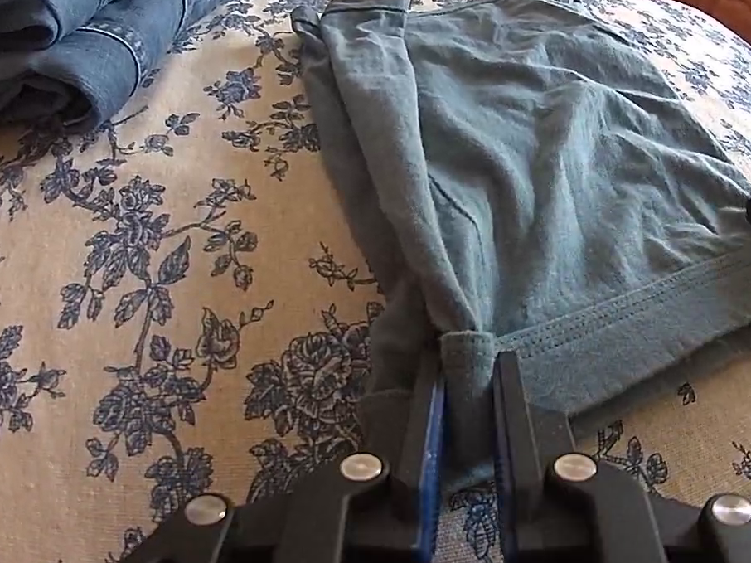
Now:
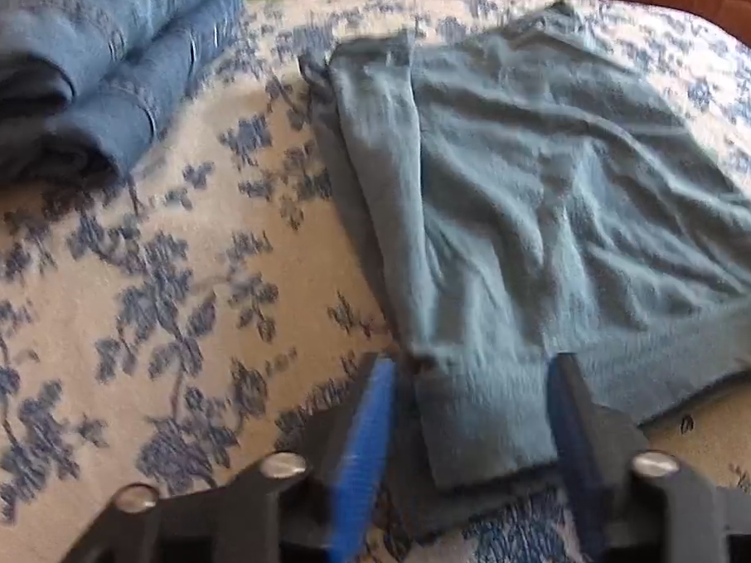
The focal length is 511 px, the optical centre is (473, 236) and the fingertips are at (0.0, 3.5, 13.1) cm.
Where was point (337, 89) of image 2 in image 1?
[330, 43]
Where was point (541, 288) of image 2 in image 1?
[531, 247]
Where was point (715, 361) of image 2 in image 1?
[710, 317]
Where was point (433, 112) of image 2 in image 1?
[427, 70]
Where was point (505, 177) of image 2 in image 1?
[499, 130]
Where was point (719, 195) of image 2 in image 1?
[711, 161]
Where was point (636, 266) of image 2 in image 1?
[625, 225]
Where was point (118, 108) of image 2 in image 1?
[104, 48]
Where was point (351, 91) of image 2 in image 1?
[344, 44]
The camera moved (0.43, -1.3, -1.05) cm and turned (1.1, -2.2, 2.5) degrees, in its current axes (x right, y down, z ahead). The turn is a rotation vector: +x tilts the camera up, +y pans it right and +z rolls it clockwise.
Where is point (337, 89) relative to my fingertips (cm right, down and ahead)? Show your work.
Same point in image 1: (330, 43)
Lens distortion: too large to triangulate
Depth ≈ 25.4 cm
Right of the camera ≈ -7.1 cm
Down from the camera ≈ -7.7 cm
Offset = (right, down, depth) − fingertips = (-7.1, -7.7, 25.4) − (0.0, 3.5, 13.1) = (-7.1, -11.2, 12.3) cm
Between the fingers? no
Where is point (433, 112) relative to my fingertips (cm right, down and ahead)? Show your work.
Same point in image 1: (427, 70)
Lens distortion: too large to triangulate
Depth ≈ 25.9 cm
Right of the camera = (x − centre x) × depth ÷ focal length = (433 − 473) × 25.9 ÷ 511 = -2.0 cm
Down from the camera = (y − centre y) × depth ÷ focal length = (112 − 236) × 25.9 ÷ 511 = -6.3 cm
Offset = (right, down, depth) − fingertips = (-2.0, -6.3, 25.9) − (0.0, 3.5, 13.1) = (-2.0, -9.8, 12.8) cm
Between the fingers? no
